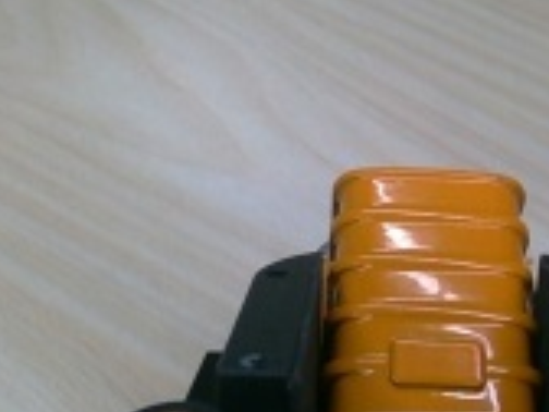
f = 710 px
In this image, the depth of the point at 243,119 is roughly 178 millimeters.
Measured point to point, the glossy orange-yellow toy bus at 426,407 and the point at 11,8 are 166 millimeters apart.
From the camera, the point at 331,11 is more distant than the glossy orange-yellow toy bus at 426,407 by 116 millimeters.
Seen from the camera, the point at 501,129 lies at a depth of 173 millimeters.
Between the point at 24,178 and the point at 269,318, the distance is 110 millimeters.
